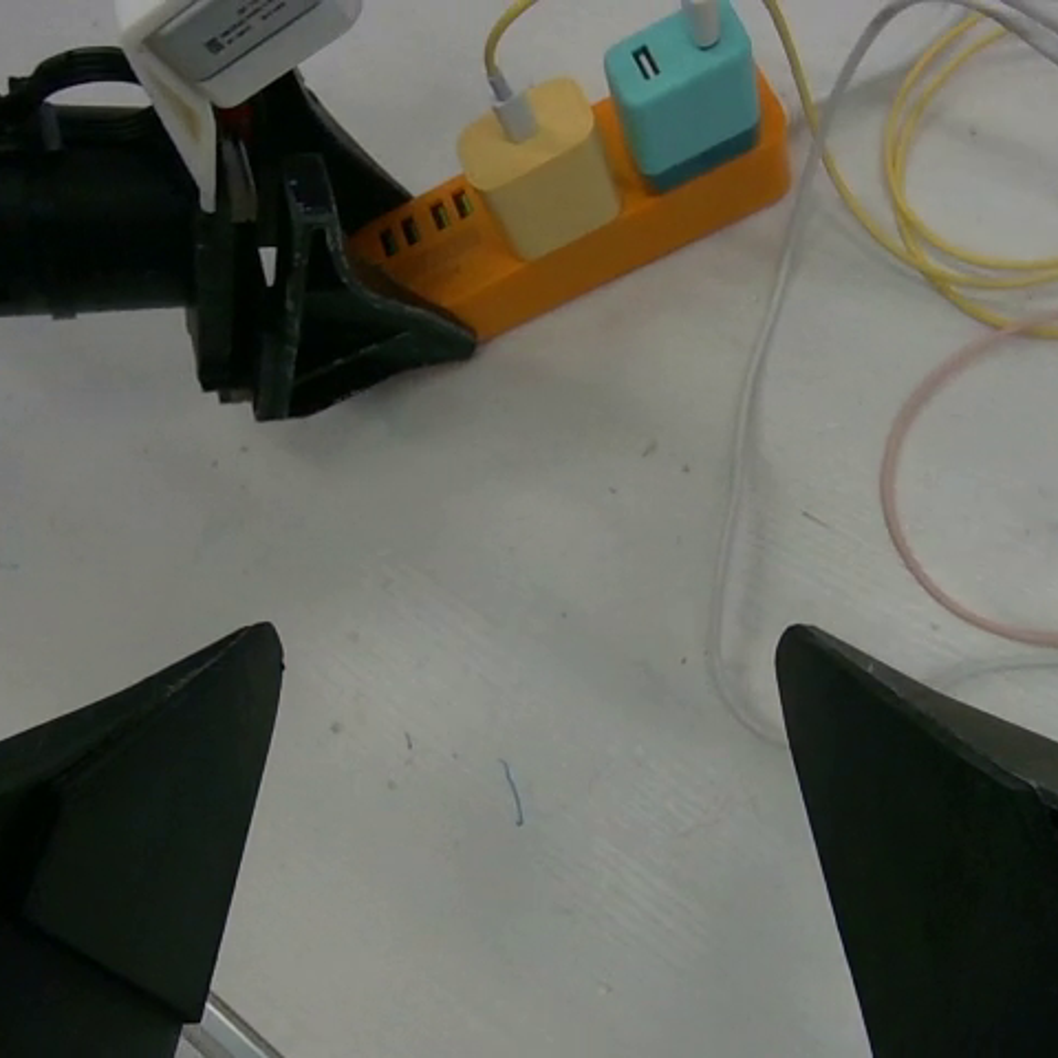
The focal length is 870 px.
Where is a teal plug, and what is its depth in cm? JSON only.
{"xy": [677, 93], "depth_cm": 25.3}
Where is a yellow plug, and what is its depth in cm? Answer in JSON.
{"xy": [541, 177], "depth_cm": 26.5}
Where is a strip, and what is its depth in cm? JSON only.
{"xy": [695, 188], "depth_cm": 29.3}
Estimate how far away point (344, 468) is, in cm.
35.1
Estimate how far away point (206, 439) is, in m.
0.371
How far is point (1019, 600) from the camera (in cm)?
27.5
